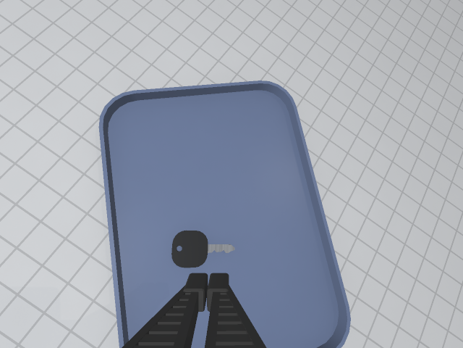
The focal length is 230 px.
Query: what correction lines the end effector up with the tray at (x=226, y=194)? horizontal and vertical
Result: 6 mm to the right and 31 mm up should do it.
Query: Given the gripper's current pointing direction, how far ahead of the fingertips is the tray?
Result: 76 mm or so.
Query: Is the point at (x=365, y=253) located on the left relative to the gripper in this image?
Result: no
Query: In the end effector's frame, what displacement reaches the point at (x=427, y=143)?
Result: Go 206 mm to the right, 76 mm up and 124 mm forward.
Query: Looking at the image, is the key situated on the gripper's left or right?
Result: Left, no doubt.
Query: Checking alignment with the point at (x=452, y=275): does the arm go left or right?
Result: That's right.
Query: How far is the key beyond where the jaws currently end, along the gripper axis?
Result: Close to 59 mm.
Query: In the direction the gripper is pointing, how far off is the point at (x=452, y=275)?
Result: It's 93 mm.
